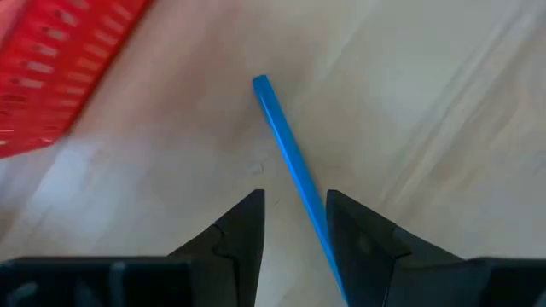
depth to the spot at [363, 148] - 127 mm.
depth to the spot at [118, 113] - 138 mm.
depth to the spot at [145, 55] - 136 mm.
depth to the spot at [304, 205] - 130 mm.
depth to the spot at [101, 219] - 141 mm.
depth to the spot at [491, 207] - 121 mm.
